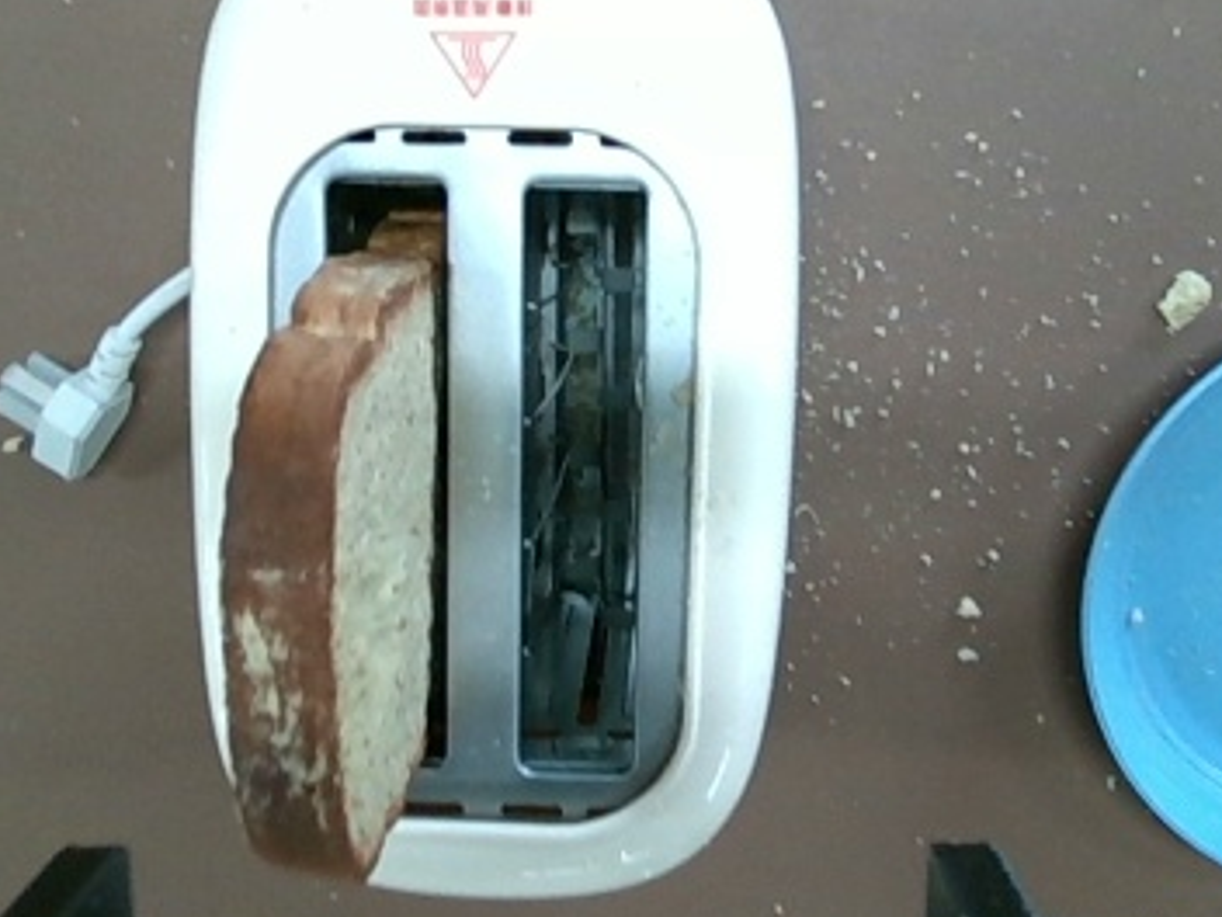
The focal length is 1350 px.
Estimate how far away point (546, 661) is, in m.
0.305
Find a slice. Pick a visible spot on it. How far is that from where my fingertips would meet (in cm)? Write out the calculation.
Where the fingertips would meet: at (535, 873), depth ≈ 16.4 cm
Slice: at (335, 470), depth ≈ 21.2 cm
Ahead = object depth − fingertip depth = 21.2 − 16.4 = 4.8 cm
Right of the fingertips ≈ -3.5 cm
Down from the fingertips ≈ -4.6 cm
Total distance = √(ahead² + right² + down²) = √(4.8² + (-3.5)² + (-4.6)²) = 7.5 cm
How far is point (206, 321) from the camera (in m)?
0.282
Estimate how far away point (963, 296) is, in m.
0.435
